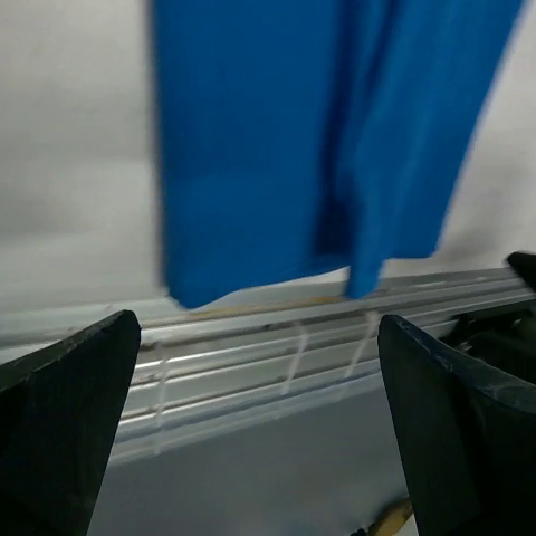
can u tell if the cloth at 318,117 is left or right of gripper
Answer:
Right
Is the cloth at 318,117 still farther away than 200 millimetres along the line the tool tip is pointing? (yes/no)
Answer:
No
